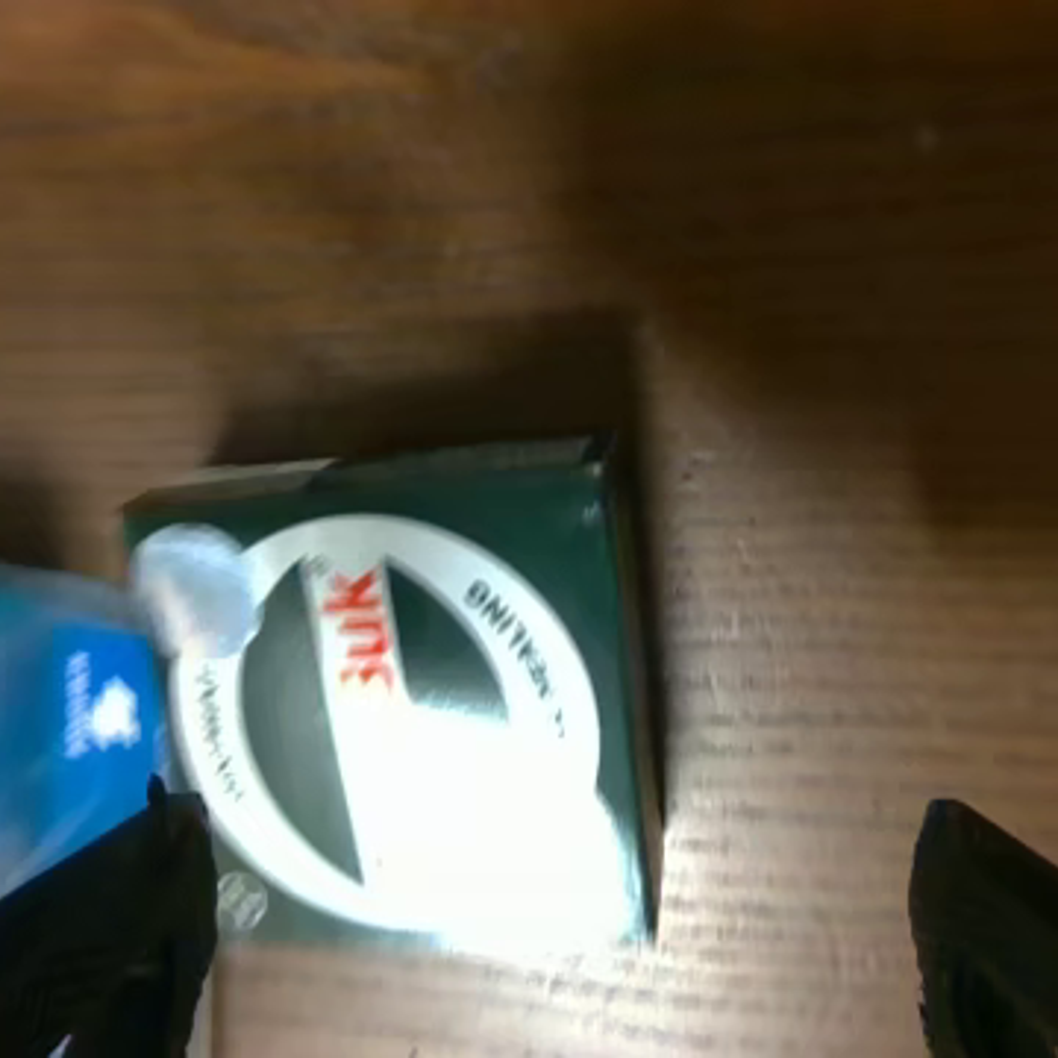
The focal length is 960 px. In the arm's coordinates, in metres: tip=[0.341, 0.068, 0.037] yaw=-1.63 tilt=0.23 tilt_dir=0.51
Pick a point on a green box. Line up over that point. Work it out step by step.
Green box: pixel (409, 718)
Where the gripper would land: (584, 769)
Error right in the picture ≈ -0.021 m
Error up in the picture ≈ 0.006 m
Picture right, in the arm's axes = (cos(yaw), sin(yaw)) = (cos(-1.63), sin(-1.63)) = (-0.059, -0.998)
Picture up, in the arm's axes = (-sin(yaw), cos(yaw)) = (0.998, -0.059)
Move = error right × picture right + error up × picture up = -0.021 × (-0.059, -0.998) + 0.006 × (0.998, -0.059) = (0.007, 0.021) m
Goal = tip + move = (0.341, 0.068) + (0.007, 0.021) = (0.348, 0.089) m
Distance to move = √(0.007² + 0.021²) = 0.022 m
Lined up before moving (within 0.02 m)? 0.022 ≥ 0.02, so no
